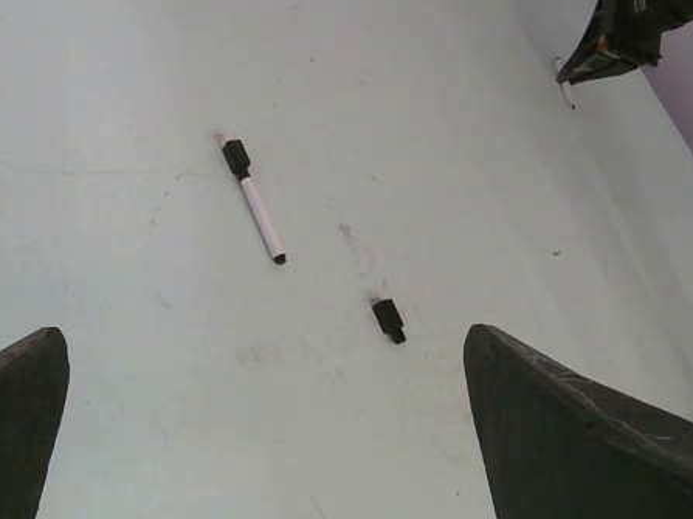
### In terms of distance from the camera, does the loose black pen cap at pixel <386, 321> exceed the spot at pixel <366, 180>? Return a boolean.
False

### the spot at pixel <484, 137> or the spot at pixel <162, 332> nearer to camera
The spot at pixel <162, 332>

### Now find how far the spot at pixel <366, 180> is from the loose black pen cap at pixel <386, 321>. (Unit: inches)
Roughly 5.5 in

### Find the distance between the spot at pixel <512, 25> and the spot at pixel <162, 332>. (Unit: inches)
Roughly 25.7 in

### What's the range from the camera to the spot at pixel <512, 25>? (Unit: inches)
Roughly 33.9 in

